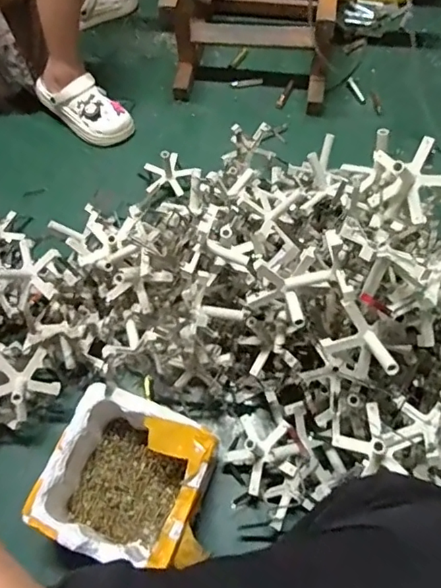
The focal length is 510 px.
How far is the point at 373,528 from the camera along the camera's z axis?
1.168 feet

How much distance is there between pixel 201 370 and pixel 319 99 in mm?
699

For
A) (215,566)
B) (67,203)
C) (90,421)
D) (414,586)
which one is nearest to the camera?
(414,586)

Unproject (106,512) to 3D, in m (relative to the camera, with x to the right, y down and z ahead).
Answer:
(-0.163, 0.308, 0.766)

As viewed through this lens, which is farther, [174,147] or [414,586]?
[174,147]

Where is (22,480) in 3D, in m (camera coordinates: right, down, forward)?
(-0.305, 0.284, 0.819)

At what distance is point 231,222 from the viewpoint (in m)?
0.771

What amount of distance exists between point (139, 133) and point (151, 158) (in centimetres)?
7.7

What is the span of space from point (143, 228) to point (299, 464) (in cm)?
40.8

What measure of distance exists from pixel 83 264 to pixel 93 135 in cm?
41.9

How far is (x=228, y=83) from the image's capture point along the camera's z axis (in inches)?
46.94

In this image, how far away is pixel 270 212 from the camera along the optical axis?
0.761 metres

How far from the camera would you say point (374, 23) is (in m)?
1.270

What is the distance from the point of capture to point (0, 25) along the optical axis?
98.1cm

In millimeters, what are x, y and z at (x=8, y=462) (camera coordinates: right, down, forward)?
(-332, 260, 828)

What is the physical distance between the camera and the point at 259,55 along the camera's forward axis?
121.1 centimetres

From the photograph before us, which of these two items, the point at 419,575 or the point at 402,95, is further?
the point at 402,95

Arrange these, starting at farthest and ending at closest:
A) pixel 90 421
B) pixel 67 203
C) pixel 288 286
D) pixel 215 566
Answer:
1. pixel 67 203
2. pixel 90 421
3. pixel 288 286
4. pixel 215 566

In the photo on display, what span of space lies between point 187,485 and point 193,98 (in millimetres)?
866

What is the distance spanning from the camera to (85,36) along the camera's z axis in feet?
4.378

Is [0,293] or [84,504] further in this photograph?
[0,293]

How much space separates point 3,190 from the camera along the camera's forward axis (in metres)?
1.052

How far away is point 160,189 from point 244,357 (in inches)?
15.15
